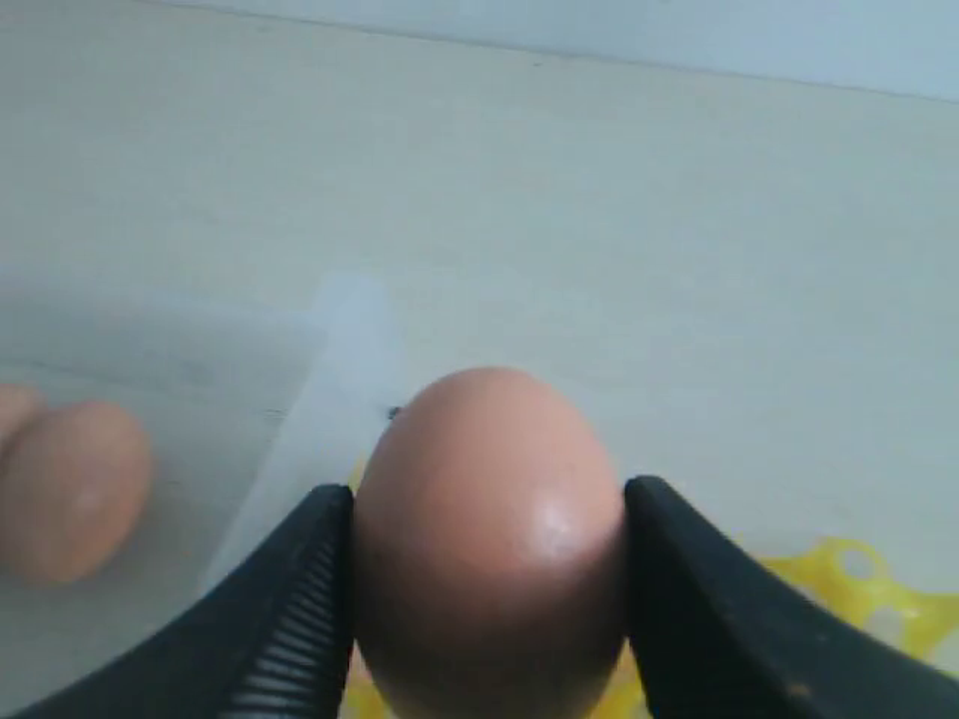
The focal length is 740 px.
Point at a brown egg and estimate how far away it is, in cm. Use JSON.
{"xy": [490, 531], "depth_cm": 9.4}
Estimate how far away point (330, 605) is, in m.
0.100
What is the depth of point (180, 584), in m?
0.250
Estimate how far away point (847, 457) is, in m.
0.264
